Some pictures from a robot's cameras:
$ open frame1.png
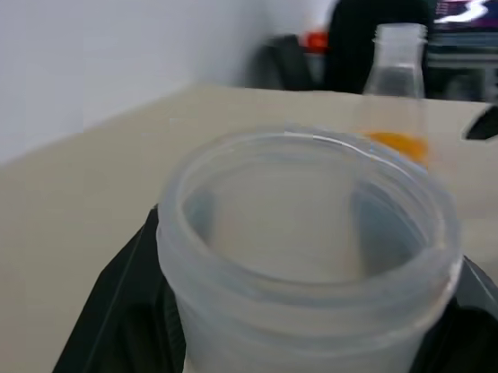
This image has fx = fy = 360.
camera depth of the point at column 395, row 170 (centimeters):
7.2
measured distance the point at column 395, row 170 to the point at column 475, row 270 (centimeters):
2.5
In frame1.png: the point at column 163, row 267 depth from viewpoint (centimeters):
6.6
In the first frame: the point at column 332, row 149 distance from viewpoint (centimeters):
7.9
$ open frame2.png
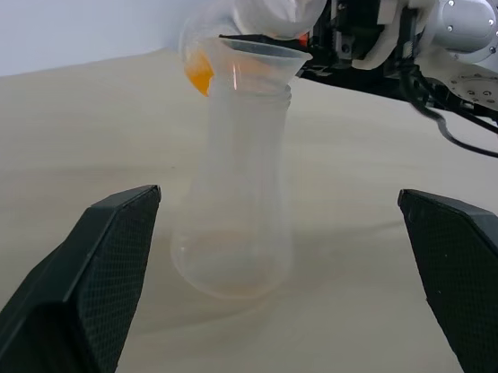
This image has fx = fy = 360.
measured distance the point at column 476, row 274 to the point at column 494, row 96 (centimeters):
25.4
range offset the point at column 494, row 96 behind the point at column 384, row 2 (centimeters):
7.9
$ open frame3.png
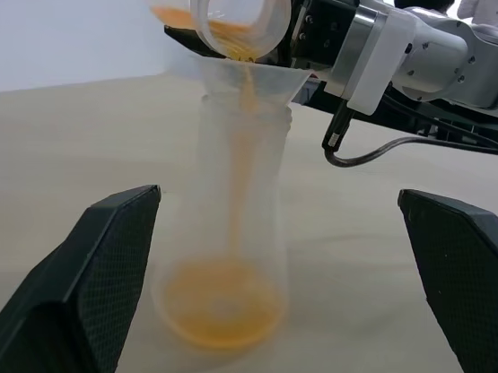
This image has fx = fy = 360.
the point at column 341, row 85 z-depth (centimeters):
19.2
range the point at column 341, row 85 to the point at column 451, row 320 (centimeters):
14.5
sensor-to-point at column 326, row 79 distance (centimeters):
19.7
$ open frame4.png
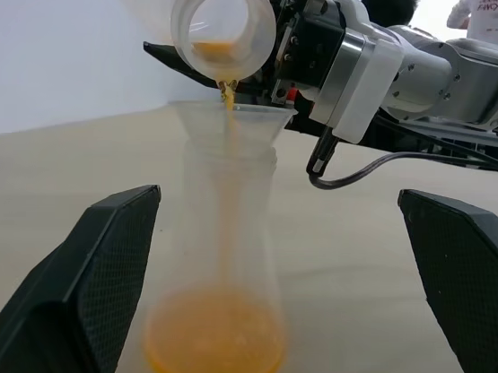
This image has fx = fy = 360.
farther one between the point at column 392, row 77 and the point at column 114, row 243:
point at column 392, row 77
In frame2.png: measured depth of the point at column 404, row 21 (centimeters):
19.0
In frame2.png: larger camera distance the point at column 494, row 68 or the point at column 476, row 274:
point at column 494, row 68
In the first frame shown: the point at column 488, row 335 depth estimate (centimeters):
6.0
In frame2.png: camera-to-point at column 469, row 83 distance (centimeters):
26.0
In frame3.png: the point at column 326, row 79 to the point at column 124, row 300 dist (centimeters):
16.4
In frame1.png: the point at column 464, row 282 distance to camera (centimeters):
6.6
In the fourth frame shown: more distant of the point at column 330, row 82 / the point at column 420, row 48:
point at column 420, row 48
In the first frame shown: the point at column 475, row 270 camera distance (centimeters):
6.9
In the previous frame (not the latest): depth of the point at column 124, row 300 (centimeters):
7.5
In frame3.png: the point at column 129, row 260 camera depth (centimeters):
7.7
